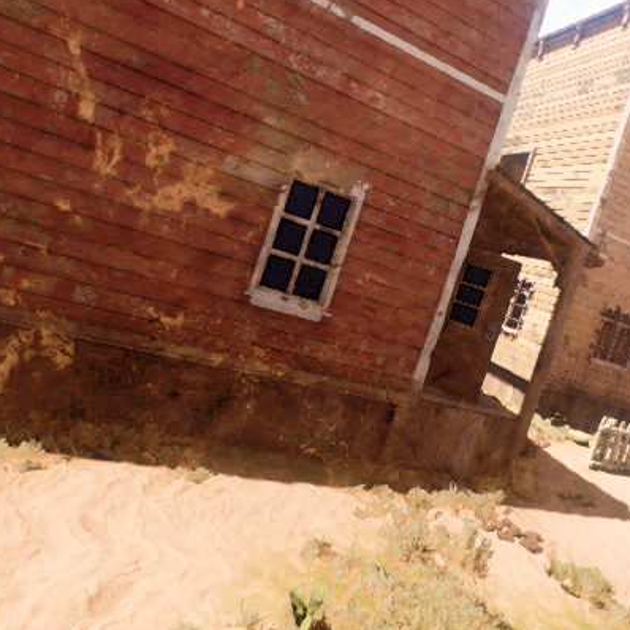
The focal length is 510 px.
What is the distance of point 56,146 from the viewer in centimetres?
505

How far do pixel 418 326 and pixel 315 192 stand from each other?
8.51m

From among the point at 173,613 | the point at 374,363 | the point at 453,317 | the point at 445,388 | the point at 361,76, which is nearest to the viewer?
the point at 173,613

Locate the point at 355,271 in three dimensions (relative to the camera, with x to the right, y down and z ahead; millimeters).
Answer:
(514, -542, 6047)

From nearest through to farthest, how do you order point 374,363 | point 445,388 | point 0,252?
1. point 0,252
2. point 374,363
3. point 445,388

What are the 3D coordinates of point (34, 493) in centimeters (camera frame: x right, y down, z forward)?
(-212, 134, 442)

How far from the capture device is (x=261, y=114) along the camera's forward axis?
5395 millimetres

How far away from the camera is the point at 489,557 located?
4.93m

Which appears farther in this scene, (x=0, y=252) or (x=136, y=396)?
(x=136, y=396)

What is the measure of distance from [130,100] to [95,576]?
4.06 m

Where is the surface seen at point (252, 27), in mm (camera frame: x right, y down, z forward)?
(-632, -3009, 5169)

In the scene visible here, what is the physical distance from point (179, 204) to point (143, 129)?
0.81 m

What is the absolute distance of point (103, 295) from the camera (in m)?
5.46

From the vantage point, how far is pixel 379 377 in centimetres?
645

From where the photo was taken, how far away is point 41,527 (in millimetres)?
4072

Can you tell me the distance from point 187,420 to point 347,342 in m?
1.99

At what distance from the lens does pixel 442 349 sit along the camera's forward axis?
7.56m

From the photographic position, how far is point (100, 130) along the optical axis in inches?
201

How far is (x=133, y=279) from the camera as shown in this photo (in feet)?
18.0

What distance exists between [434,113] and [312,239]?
24.0ft

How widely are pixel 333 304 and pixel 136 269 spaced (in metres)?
2.14

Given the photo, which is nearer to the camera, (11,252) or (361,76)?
(11,252)

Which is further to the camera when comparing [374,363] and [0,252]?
[374,363]
